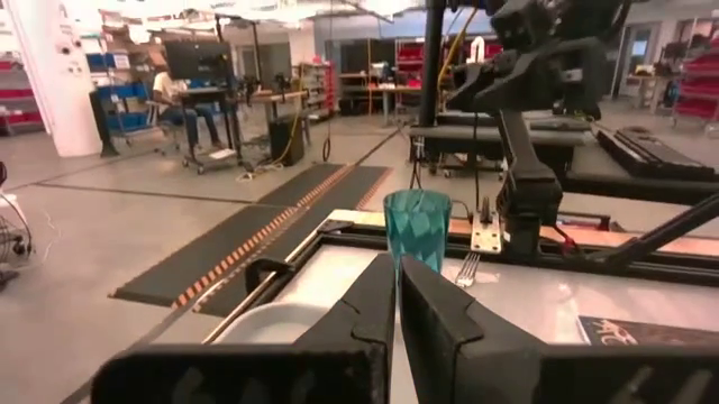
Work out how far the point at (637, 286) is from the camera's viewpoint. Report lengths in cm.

60.3 centimeters

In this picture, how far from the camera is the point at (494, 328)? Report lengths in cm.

6.3 centimeters

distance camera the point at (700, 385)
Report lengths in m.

0.036 meters

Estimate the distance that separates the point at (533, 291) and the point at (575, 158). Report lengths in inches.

27.3 inches

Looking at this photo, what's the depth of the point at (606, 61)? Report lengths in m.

0.360 meters

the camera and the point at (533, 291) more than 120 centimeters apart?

nope

